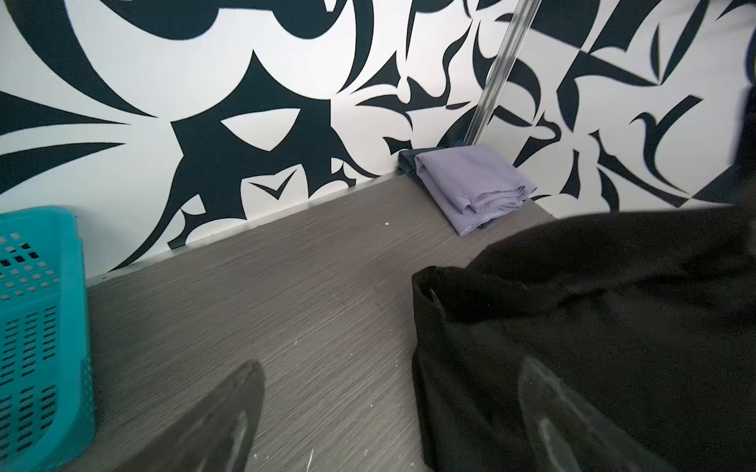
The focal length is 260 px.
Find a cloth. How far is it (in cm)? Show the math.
Position in the image: (478, 189)
Edge pixels: (453, 147), (500, 216)
Size in pixels = sqrt((500 - 453)^2 + (216 - 147)^2) = 83 px
True size ≈ 19.2 cm
Depth = focal length * true size / size in pixels = 260 * 19.2 / 83 = 60.1 cm
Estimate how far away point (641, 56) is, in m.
0.499
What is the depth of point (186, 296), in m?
0.374
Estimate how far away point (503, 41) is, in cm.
65.4
